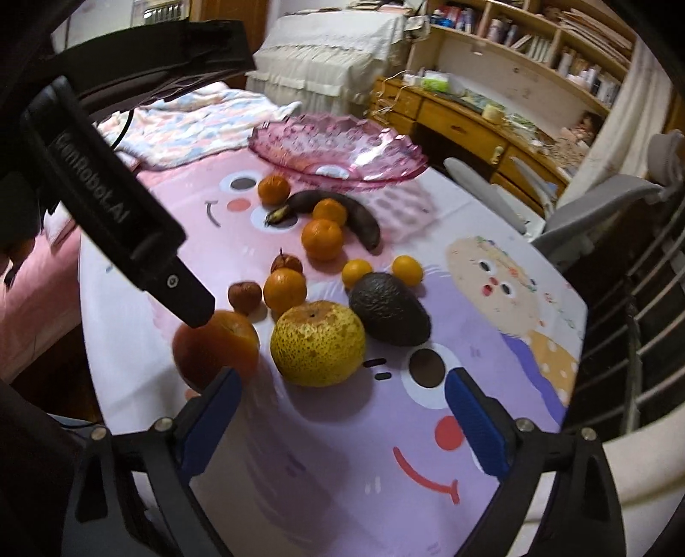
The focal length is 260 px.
I'd like to know how much farther the blanket at pixel (192, 124) is than the apple at pixel (214, 351) from where the camera is. I need it in metres. Round it. Reply in plain English.
The gap is 0.66 m.
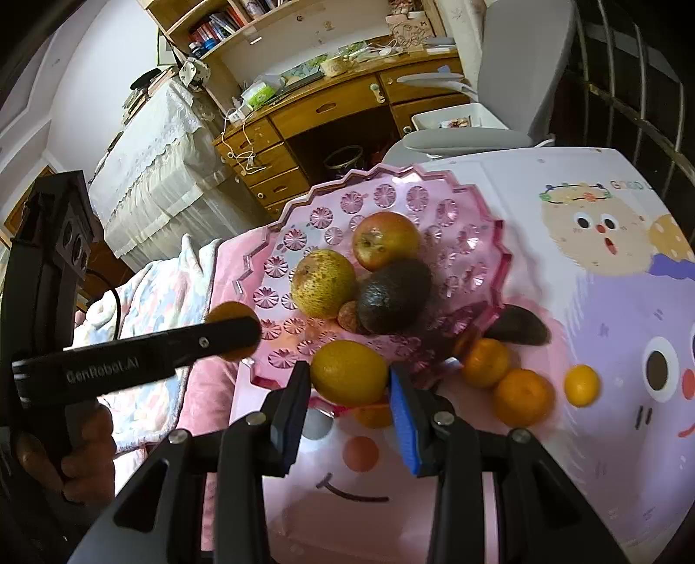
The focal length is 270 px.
I'd like to know how much farther the surface at (133, 330) is than the yellow citrus at pixel (349, 372) from where the camera is. I need it in metres. Round it. Reply in plain English.
The gap is 0.68 m.
